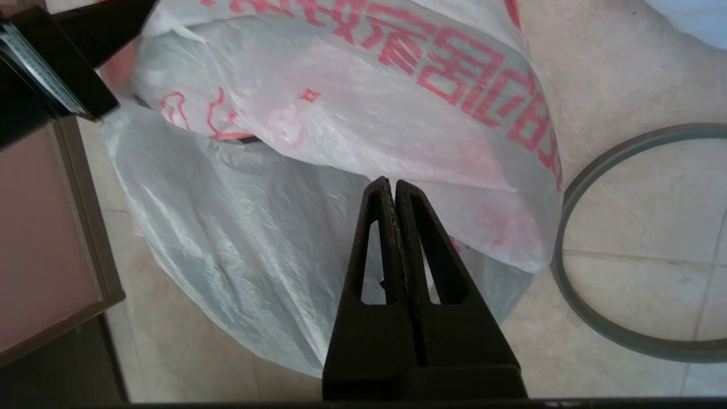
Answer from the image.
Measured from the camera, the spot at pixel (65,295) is 25.6 inches away.
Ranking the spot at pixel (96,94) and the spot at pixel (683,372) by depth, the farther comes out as the spot at pixel (683,372).
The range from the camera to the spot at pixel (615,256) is 15.8 inches.
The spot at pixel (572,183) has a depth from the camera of 15.5 inches.
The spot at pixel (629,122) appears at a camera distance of 14.2 inches.
